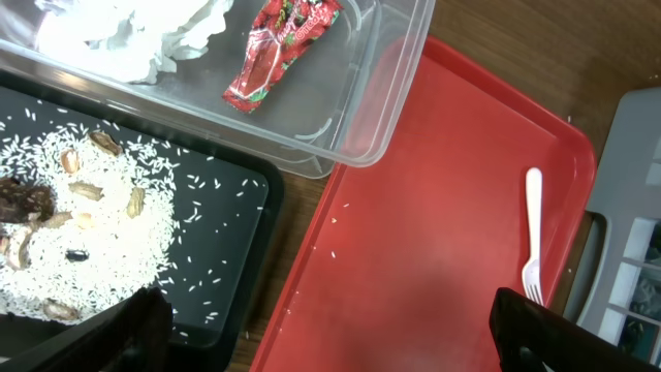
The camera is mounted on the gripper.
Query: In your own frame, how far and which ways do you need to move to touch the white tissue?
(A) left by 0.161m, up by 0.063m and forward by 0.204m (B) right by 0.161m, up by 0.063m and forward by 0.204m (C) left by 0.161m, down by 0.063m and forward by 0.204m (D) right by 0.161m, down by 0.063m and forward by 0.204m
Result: A
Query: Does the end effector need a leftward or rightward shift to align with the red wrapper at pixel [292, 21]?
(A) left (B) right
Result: A
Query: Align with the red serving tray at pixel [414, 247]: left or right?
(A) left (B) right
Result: B
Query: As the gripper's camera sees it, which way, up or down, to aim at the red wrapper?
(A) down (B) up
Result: B
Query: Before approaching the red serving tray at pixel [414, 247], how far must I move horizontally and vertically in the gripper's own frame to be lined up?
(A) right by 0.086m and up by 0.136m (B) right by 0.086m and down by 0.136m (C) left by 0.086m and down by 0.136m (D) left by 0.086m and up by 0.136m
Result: B
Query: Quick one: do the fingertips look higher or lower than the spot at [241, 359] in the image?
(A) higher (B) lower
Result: A
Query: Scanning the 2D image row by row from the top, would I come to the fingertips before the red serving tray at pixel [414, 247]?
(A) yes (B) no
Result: B
